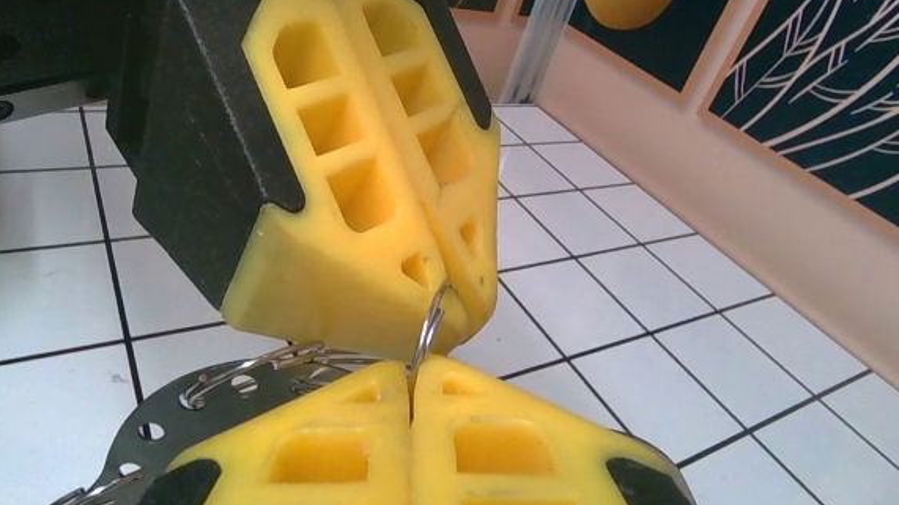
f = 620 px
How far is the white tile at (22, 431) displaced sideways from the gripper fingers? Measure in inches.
Maybe 7.9 inches left.
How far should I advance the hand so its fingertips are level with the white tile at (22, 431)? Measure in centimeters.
16.1 centimeters forward.
